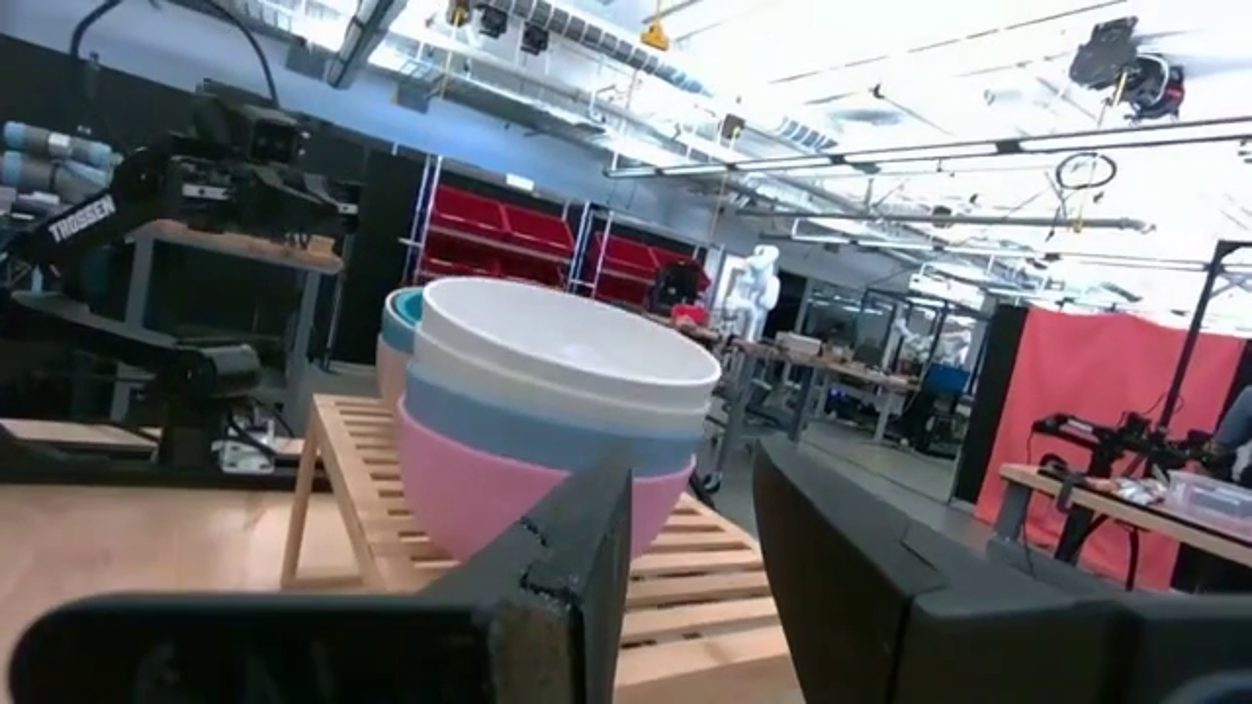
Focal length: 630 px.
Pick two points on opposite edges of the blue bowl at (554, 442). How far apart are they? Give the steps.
Actual span ≈ 13.0 cm
Edges: (404, 396), (687, 466)
Span in the image = √((687 - 404)² + (466 - 396)²) = 292 px
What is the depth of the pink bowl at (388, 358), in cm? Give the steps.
Actual span ≈ 4.4 cm
Edges: (393, 347), (393, 407)
Span in the image = 407 - 347 = 60 px
Depth = focal length × actual span / span in the image = 630 × 4.4 / 60 = 46.2 cm
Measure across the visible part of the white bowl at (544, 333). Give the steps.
Actual span ≈ 13.5 cm
Edges: (422, 299), (714, 382)
Span in the image = √((714 - 422)² + (382 - 299)²) = 304 px
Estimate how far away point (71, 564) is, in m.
0.495
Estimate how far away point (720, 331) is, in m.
3.767
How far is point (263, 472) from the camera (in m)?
0.694
